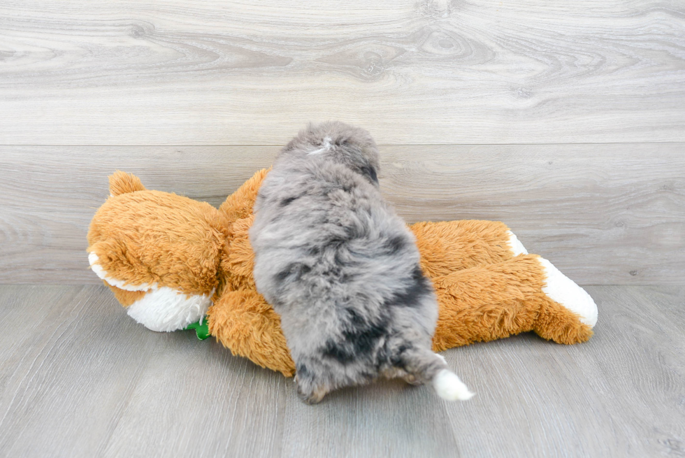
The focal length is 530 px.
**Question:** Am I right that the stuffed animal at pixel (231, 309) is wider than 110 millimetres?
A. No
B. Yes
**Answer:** B. Yes

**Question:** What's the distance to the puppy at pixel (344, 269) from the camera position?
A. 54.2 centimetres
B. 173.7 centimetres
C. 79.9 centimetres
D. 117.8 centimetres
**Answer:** A. 54.2 centimetres

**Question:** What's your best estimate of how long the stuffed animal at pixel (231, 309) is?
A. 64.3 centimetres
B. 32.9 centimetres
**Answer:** A. 64.3 centimetres

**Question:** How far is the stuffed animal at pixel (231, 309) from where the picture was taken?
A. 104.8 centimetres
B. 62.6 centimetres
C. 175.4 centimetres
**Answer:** B. 62.6 centimetres

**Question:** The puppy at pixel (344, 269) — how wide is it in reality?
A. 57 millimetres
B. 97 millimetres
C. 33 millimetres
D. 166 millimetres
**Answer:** D. 166 millimetres

